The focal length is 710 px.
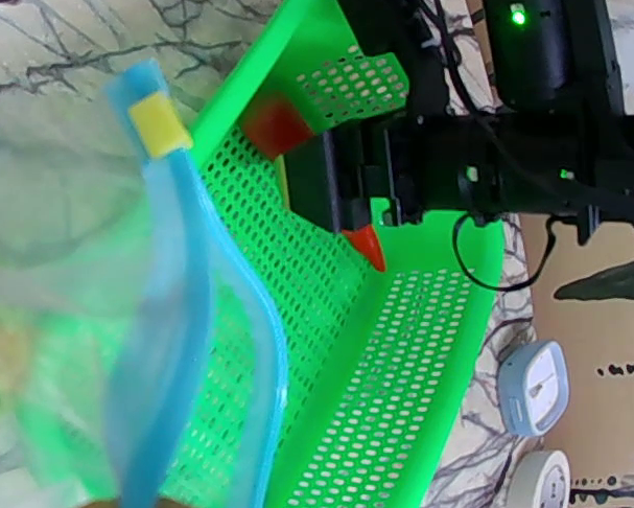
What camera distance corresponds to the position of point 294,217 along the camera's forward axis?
49.9 centimetres

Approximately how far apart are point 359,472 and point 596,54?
29.5 cm

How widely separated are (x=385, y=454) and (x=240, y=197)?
0.200 metres

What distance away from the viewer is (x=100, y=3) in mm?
404

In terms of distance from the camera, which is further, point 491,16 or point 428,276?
point 428,276

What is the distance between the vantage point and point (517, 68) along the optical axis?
1.090ft

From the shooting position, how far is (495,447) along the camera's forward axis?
69.9 cm

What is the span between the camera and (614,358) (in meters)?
0.794

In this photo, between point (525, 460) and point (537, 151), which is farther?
point (525, 460)

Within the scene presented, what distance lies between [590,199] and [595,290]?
52.1cm

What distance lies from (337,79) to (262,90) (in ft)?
0.178

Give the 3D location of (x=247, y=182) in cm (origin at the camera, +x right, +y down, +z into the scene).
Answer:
(-4.8, -4.8, 47.1)

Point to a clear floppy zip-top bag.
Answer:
(13,253)

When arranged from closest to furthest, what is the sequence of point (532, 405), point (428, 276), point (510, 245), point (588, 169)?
point (588, 169) → point (428, 276) → point (532, 405) → point (510, 245)

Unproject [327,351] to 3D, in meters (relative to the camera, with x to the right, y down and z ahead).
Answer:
(0.009, 0.071, 0.509)

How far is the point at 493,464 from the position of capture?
693 millimetres

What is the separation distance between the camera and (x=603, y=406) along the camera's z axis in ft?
2.641

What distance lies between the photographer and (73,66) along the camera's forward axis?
0.384 m
